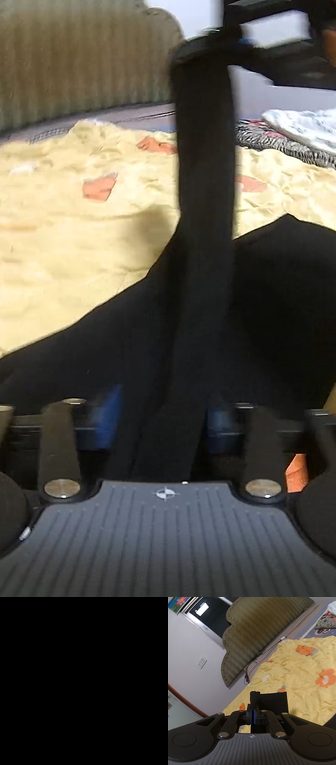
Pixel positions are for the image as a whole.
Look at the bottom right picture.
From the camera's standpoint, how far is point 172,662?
119.0 cm

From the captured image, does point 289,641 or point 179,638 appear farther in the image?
point 179,638

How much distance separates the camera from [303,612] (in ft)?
3.598

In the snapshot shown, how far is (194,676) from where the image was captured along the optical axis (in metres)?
1.329

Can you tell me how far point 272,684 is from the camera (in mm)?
460

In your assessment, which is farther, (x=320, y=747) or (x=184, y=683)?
(x=184, y=683)

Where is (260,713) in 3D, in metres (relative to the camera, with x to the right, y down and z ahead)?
(0.009, 0.036, 0.104)

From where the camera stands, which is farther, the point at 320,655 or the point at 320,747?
the point at 320,655

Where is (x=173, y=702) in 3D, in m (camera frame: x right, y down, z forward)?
(-1.307, 0.346, 1.190)

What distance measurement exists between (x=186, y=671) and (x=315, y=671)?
160.6cm

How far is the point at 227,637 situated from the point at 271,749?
4.322 ft

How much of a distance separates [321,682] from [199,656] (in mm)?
1451

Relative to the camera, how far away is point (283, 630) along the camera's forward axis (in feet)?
3.921

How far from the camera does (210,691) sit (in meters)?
1.438

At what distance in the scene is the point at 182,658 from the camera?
3.957 feet

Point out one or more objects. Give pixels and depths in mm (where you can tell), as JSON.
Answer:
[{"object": "green ribbed headboard", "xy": [253, 629], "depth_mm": 1159}, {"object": "window", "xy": [212, 616]}, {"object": "pants", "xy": [254, 697]}]

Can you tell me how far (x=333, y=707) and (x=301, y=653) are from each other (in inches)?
14.42

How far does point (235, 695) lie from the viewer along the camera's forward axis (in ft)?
4.916
